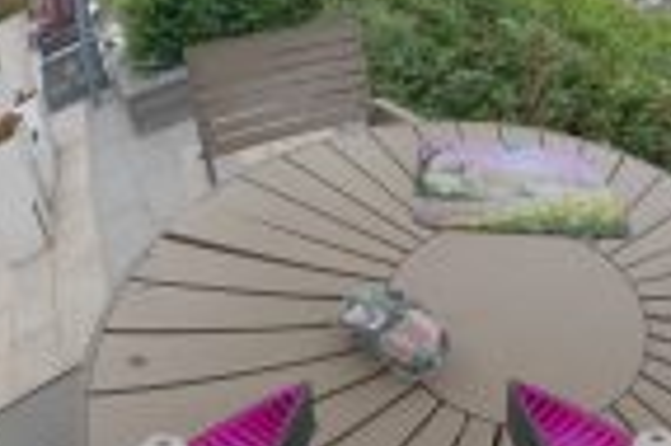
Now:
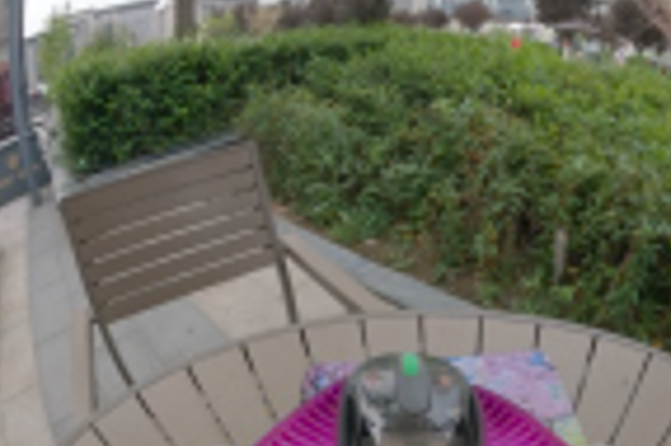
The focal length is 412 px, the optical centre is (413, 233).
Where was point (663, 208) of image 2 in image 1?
out of view
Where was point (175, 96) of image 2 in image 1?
[249, 1]
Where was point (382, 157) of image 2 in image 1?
[448, 64]
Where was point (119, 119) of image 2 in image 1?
[192, 21]
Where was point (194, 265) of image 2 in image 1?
[297, 114]
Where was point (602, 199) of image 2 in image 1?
[644, 118]
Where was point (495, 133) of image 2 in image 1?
[554, 49]
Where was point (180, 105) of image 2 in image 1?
[252, 10]
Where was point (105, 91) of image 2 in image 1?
out of view
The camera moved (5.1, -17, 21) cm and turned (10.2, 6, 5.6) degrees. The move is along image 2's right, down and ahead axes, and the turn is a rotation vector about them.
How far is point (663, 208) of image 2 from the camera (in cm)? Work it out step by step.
In image 1: out of view, so can't triangulate
Estimated depth ≈ 127.7 cm
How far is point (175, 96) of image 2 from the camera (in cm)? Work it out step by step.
In image 1: (249, 1)
Lens distortion: too large to triangulate
Estimated depth ≈ 274.0 cm
